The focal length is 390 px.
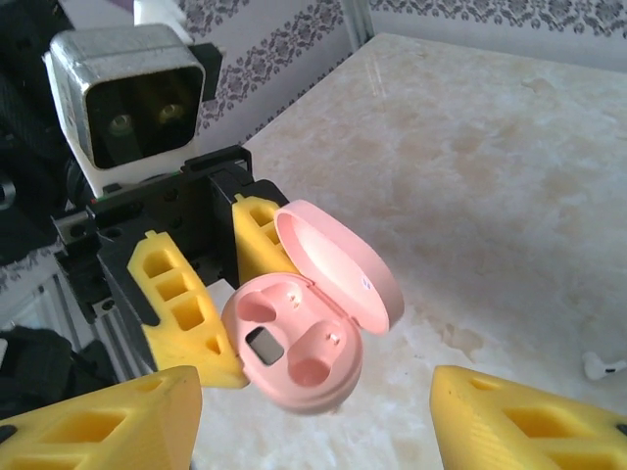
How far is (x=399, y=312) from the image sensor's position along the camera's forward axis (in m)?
0.119

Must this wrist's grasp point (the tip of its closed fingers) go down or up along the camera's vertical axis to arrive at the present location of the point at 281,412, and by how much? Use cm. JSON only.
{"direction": "down", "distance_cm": 14.3}

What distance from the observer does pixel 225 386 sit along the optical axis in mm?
137

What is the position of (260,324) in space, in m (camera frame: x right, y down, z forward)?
(-0.019, 0.031, 0.139)

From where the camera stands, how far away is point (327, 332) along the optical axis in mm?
138

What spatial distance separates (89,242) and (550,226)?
1.411 ft

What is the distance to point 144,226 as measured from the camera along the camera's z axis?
0.153 metres

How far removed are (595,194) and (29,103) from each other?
1.647ft

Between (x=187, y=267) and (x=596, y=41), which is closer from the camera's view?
(x=187, y=267)

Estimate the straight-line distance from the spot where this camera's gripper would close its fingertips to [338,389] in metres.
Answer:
0.033

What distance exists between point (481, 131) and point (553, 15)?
196mm

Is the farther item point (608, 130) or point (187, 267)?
point (608, 130)

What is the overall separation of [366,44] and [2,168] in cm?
73.4

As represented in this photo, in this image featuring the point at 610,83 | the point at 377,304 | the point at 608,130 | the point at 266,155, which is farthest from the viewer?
the point at 266,155

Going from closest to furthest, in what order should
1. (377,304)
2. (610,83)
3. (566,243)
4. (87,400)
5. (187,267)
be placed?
(87,400) < (377,304) < (187,267) < (566,243) < (610,83)

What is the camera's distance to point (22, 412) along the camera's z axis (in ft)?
1.287

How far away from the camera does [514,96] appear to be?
0.545 m

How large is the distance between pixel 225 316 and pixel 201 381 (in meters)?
0.024

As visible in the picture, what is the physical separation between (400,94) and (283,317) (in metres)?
0.590

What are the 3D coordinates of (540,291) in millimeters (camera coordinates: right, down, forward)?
(223, 51, 376)

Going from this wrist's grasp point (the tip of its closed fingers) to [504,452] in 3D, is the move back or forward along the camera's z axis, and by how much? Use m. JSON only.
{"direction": "back", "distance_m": 0.034}

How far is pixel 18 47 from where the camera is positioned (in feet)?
0.569

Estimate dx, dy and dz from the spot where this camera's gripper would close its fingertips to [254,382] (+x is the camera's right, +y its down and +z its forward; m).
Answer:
(-0.020, 0.012, 0.034)

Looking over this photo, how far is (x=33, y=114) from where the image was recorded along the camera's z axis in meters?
0.192

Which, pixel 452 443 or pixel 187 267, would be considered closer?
pixel 452 443

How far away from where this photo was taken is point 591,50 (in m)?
0.525

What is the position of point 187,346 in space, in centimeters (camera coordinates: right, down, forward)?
(-4.2, 3.6, 12.9)
